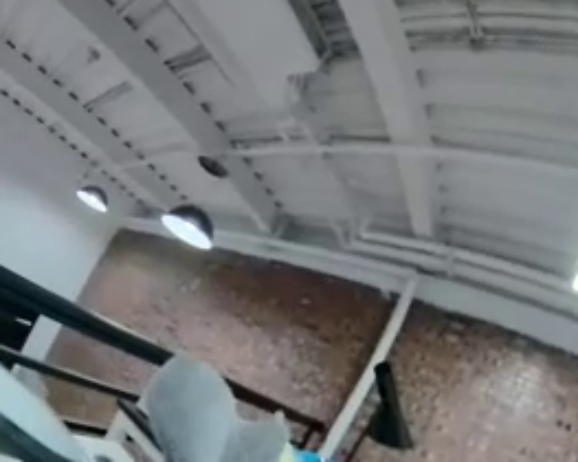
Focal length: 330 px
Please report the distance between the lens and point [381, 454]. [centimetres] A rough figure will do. 230
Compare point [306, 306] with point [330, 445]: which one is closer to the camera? point [330, 445]
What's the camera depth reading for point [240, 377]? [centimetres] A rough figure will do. 324
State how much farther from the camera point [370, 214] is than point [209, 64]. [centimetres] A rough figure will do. 57
